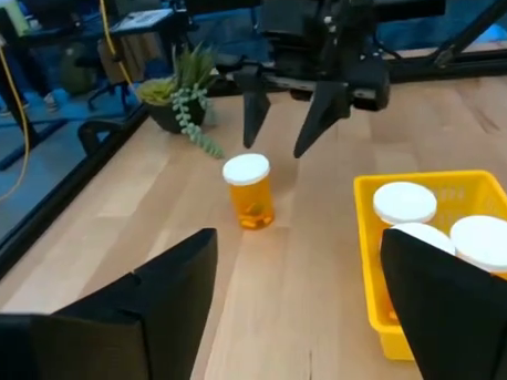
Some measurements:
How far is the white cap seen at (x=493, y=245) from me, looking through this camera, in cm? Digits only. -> 23.2
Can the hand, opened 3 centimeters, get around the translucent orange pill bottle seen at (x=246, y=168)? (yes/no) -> no
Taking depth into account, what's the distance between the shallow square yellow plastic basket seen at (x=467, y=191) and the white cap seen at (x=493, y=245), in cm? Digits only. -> 9.2
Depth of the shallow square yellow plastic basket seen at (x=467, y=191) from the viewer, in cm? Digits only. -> 31.2
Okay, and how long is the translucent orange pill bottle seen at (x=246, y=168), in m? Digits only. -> 0.077
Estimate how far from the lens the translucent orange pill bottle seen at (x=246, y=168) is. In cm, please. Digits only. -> 34.8
